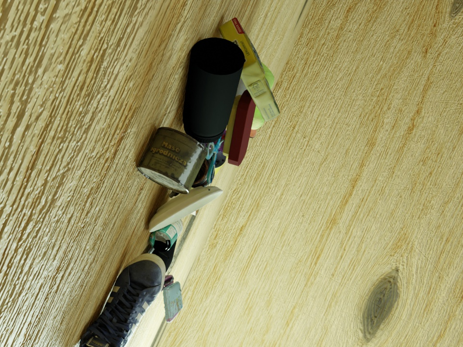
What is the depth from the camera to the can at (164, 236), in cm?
106.3
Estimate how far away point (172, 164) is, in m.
0.662
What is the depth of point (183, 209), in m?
0.946
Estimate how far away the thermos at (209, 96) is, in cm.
77.6
